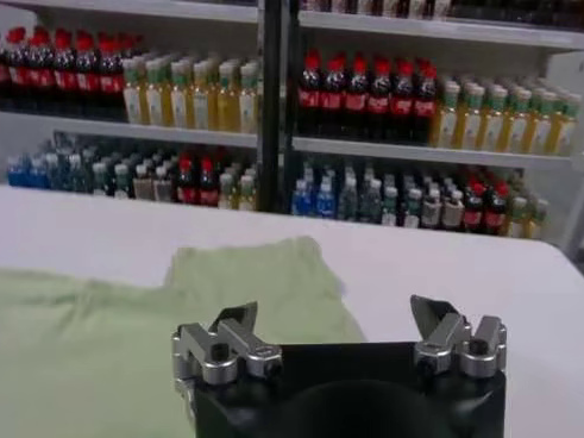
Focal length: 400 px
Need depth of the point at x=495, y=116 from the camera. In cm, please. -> 113.6 cm
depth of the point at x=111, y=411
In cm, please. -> 27.0 cm
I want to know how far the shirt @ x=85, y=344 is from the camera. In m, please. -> 0.326 m
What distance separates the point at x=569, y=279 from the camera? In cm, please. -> 42.8 cm
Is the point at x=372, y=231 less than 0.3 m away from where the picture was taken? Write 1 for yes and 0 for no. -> 0
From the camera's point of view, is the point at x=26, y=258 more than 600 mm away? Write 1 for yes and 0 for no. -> 0
